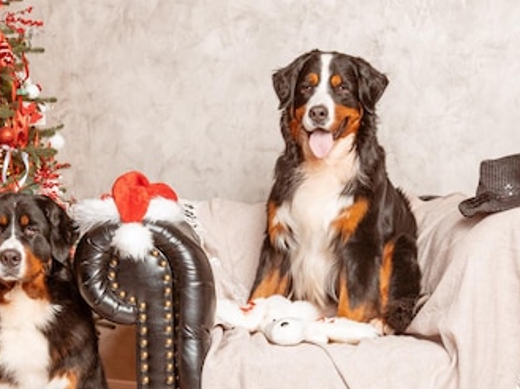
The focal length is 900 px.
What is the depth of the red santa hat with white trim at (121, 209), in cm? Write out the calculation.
Opposite edges: (111, 245), (172, 188)
Real size: about 25.1 cm
Size in the image = sqrt((172 - 111)^2 + (245 - 188)^2) = 83 px
Depth = focal length * real size / size in the image = 900 * 25.1 / 83 = 272.2 cm
